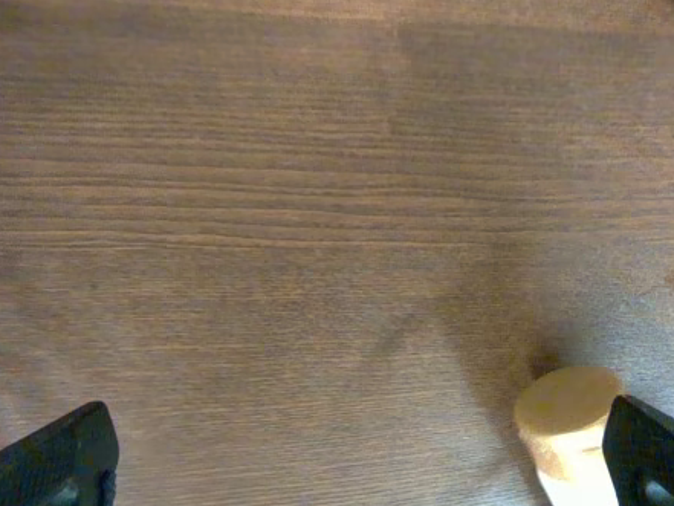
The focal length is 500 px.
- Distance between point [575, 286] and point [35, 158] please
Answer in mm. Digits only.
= 256
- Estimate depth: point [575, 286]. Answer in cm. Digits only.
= 24.4
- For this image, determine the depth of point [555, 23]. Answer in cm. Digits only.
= 23.6
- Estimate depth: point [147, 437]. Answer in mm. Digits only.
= 227
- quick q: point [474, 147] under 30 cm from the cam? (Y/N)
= Y
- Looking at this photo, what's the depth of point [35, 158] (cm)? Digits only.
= 21.6
